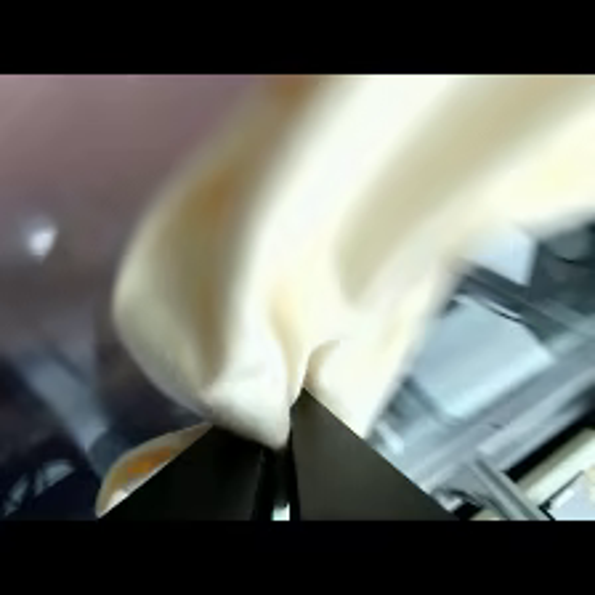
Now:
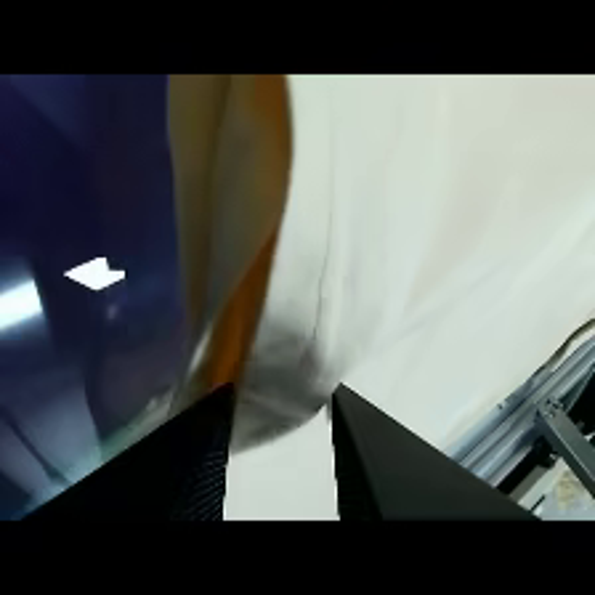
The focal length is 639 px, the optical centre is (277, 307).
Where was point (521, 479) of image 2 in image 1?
[569, 440]
